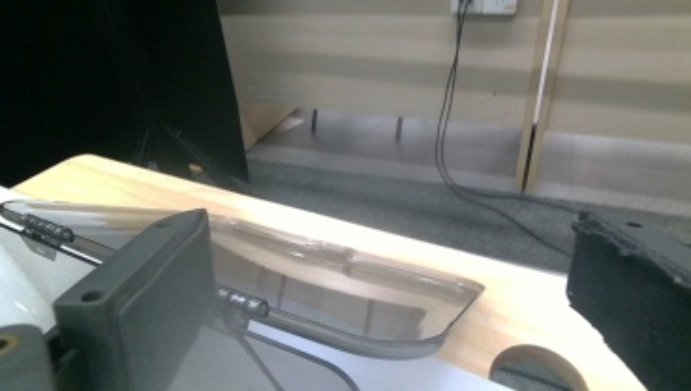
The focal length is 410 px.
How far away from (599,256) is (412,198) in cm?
138.0

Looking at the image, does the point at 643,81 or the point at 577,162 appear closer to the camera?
the point at 643,81

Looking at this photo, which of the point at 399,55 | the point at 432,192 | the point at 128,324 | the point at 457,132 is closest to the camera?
the point at 128,324

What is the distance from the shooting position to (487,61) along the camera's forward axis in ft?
3.84

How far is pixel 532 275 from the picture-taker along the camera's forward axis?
278 millimetres

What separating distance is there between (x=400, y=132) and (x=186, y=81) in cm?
93.6

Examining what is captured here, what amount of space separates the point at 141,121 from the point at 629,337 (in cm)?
152.3

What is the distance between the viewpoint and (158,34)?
1201mm

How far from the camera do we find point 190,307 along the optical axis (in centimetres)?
8.4

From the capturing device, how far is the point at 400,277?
29.2 centimetres

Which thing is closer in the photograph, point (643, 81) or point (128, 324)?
point (128, 324)

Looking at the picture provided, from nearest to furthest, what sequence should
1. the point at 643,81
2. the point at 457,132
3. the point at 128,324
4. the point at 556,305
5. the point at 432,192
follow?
the point at 128,324, the point at 556,305, the point at 643,81, the point at 432,192, the point at 457,132

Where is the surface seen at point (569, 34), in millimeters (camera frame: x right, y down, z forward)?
(591, -423, 1059)

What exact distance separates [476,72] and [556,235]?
547 millimetres

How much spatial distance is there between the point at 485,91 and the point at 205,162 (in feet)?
3.04

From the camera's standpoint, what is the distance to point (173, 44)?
3.940 ft

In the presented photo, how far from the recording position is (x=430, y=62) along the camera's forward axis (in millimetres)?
1237

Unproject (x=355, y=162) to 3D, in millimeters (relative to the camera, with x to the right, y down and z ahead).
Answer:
(44, -136, 1701)

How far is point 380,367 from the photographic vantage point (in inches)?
8.32

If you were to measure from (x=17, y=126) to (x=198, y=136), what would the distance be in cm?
47.6

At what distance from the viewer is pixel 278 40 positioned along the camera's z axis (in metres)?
1.42

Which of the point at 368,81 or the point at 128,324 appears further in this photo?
the point at 368,81

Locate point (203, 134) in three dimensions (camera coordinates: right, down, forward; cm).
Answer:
(-47.1, -20.3, 137.0)
